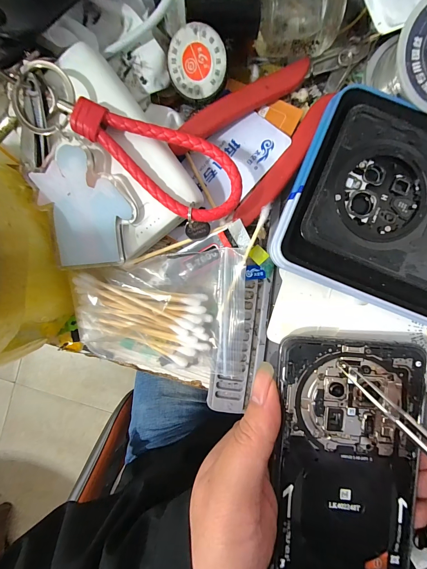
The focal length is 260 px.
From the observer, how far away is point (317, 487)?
5.46 inches

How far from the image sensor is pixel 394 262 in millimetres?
135

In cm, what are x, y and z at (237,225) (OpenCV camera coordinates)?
(1.3, -3.3, 14.5)

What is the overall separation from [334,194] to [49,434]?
1.161m

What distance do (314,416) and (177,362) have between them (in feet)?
0.269

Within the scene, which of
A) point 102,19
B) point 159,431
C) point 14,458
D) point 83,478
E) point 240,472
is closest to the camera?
point 240,472

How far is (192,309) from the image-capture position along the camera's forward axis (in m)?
0.152

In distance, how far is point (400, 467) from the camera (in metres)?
0.135

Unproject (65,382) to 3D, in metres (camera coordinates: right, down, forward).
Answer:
(-0.517, 0.342, 0.909)

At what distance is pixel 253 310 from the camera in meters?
0.158

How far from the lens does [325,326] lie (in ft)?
0.488

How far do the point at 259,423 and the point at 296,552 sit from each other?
0.076m

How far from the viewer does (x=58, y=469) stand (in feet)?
2.987

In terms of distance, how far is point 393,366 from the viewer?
0.135 m

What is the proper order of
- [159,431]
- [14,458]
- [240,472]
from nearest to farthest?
[240,472], [159,431], [14,458]

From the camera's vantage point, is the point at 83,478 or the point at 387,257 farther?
the point at 83,478

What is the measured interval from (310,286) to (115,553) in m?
0.183

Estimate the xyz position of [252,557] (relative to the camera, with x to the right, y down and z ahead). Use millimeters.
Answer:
(17, 121, 115)

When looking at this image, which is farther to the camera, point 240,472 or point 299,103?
point 299,103

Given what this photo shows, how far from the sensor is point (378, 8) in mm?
129

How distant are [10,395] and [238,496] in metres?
1.109

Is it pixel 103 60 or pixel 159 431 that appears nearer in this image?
pixel 103 60

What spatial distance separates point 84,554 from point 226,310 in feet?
0.530
